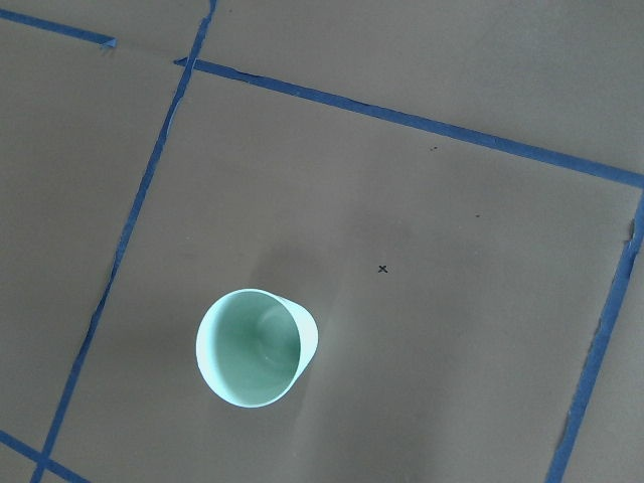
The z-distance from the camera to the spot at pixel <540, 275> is 35 centimeters.
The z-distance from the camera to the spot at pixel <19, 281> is 46 centimeters.
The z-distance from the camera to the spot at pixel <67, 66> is 47 centimeters.
